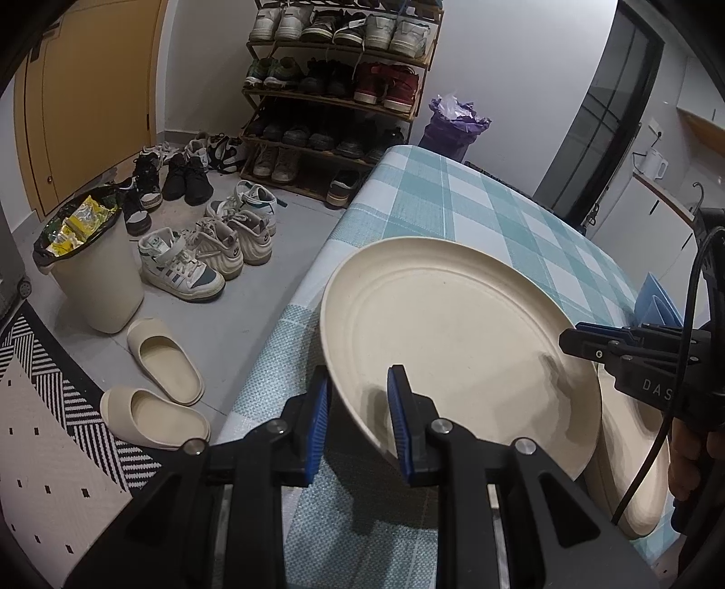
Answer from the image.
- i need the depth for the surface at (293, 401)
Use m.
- ~0.092 m
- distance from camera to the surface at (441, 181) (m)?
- ~0.385 m
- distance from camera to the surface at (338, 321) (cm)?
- ~14.7 cm
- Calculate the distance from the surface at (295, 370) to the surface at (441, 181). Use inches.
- ~14.4 in
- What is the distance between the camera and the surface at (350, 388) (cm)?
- ~12.5 cm
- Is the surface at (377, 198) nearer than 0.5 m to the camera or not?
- yep
